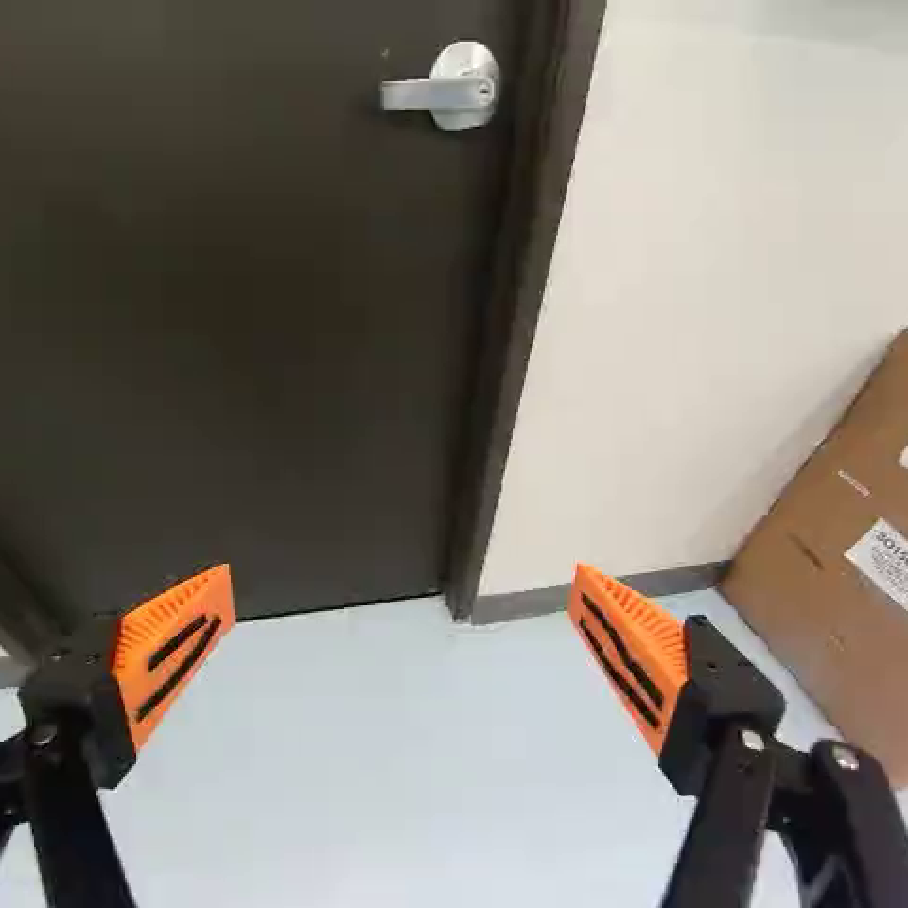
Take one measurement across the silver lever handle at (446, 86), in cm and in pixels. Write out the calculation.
True span ≈ 12.1 cm
Edges: (381, 86), (498, 86)
Span in the image = 498 - 381 = 117 px
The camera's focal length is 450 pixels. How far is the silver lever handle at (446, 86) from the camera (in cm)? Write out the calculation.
Depth = focal length · true span / span in the image = 450 · 12.1 / 117 = 46.5 cm
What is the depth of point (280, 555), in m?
0.953
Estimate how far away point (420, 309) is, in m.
0.666
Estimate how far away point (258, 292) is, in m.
0.618
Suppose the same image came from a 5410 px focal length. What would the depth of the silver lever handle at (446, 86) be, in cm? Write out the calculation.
Depth = focal length · true span / span in the image = 5410 · 12.1 / 117 = 559.5 cm
